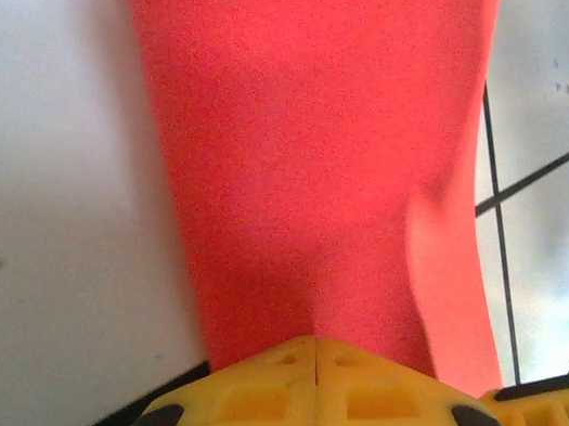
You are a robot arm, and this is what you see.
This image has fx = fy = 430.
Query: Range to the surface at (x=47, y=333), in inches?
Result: 2.6
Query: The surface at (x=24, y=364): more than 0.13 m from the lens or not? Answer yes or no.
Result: No.
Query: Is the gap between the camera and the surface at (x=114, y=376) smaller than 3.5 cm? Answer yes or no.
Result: No.
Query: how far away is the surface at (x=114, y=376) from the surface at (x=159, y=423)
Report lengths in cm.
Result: 1.5
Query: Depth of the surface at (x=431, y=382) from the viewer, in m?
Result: 0.071
